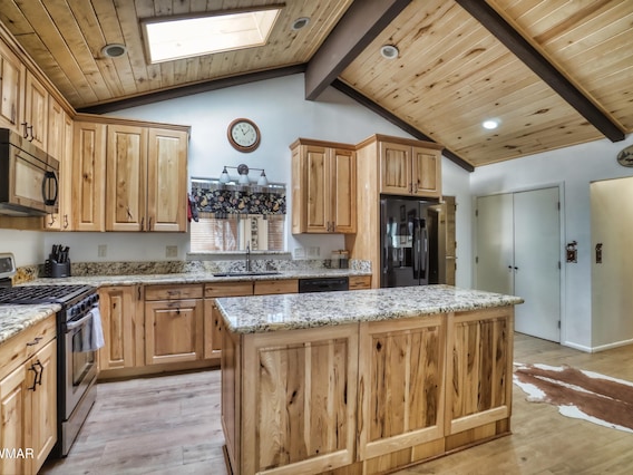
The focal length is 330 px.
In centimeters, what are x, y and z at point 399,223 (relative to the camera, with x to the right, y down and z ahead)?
(94, -16, 381)

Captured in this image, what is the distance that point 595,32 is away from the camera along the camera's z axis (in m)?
2.75

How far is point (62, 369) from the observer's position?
1.83 m

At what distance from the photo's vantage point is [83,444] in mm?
1994

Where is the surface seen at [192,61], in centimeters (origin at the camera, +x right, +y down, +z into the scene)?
(-119, -168, 311)

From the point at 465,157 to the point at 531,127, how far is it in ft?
3.95

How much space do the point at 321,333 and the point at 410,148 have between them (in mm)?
2958

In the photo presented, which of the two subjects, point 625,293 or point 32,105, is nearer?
point 32,105

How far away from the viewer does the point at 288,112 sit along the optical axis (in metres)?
4.18

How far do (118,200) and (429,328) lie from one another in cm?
296

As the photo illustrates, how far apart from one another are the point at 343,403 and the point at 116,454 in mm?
1426

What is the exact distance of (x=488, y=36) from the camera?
10.2 feet

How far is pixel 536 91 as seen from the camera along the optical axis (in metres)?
3.55

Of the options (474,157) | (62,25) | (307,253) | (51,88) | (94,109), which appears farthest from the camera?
(474,157)

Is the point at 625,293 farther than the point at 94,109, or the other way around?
the point at 625,293

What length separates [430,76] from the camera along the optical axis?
381 cm

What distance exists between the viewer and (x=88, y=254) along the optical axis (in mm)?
3276

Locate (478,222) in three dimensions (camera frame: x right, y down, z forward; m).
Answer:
(2.54, -0.23, 5.32)

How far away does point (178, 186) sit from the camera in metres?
3.31

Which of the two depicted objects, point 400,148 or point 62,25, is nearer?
point 62,25

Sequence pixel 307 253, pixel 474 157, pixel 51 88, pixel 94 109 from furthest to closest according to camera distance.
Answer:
pixel 474 157 > pixel 307 253 > pixel 94 109 > pixel 51 88

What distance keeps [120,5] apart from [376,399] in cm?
277

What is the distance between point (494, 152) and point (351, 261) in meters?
2.65
